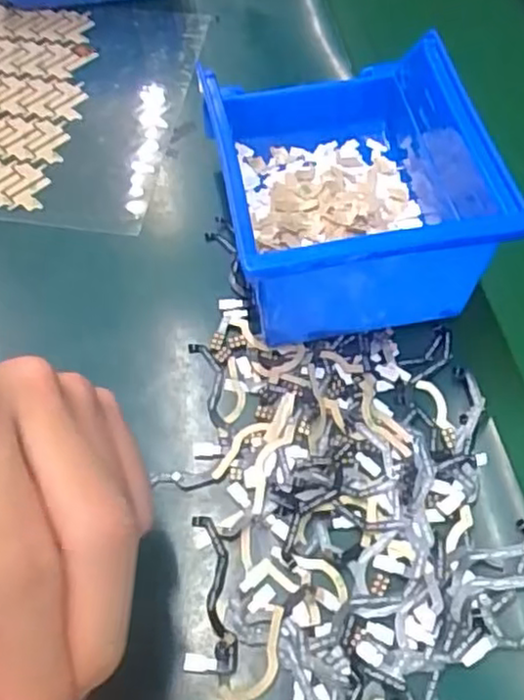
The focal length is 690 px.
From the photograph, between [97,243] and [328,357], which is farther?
[97,243]

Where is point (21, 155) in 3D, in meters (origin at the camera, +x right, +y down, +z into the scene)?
(-0.132, -0.107, 0.369)

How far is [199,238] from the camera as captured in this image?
340 mm

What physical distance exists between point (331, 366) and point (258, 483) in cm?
5.8

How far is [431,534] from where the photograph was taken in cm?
26.3

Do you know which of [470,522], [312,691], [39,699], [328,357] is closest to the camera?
[39,699]

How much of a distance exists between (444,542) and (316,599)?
0.170ft

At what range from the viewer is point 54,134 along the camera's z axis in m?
0.376

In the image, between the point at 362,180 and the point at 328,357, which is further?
the point at 362,180

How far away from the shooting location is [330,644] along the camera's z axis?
9.62 inches

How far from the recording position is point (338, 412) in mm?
287

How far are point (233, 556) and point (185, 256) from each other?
0.146m

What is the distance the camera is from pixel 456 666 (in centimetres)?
24.2

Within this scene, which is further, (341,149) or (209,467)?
(341,149)

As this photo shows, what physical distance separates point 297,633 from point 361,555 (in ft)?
0.118

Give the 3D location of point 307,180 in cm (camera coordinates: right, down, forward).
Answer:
(2.3, -8.6, 34.7)

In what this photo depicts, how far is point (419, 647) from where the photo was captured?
0.244 m

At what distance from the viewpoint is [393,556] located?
0.259 metres

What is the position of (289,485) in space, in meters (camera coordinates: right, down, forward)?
(0.011, 0.051, 0.270)

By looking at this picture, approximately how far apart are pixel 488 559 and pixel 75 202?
0.828ft

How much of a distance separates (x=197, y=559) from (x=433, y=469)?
0.316 feet

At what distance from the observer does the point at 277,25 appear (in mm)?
440

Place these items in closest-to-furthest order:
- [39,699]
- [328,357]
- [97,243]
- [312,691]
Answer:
[39,699] < [312,691] < [328,357] < [97,243]
